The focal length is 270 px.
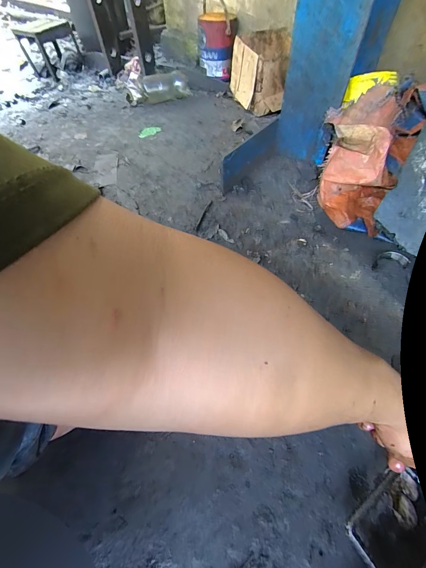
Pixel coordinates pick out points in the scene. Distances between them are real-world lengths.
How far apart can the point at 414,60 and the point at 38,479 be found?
4.935 feet

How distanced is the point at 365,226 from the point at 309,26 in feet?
1.59

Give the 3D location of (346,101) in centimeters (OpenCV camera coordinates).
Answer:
(34.6, -47.4, 68.9)

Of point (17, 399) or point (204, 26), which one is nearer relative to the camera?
point (17, 399)

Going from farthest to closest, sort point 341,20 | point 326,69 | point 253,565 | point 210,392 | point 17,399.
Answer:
point 326,69, point 341,20, point 253,565, point 210,392, point 17,399

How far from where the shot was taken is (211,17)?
107.9 centimetres

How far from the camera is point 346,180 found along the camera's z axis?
0.71m

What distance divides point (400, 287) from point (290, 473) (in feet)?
1.44

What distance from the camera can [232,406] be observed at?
0.395 ft

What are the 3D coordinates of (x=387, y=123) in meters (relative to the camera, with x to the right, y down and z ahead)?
(0.457, -0.420, 0.695)

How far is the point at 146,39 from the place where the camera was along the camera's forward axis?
1.07m

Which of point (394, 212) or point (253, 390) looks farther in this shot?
point (394, 212)

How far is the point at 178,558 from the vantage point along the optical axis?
353mm

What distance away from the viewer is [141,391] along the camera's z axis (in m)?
0.10

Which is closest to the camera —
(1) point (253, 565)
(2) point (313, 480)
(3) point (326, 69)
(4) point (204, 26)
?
(1) point (253, 565)

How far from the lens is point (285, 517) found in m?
0.37

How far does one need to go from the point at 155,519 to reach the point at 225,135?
107.9 centimetres

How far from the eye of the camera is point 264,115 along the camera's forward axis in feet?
3.30

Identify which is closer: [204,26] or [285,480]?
[285,480]

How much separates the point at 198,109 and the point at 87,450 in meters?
1.22

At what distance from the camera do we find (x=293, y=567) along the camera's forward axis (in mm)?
342

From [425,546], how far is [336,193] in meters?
0.70

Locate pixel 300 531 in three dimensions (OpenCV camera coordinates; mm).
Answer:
(119, 336, 361)
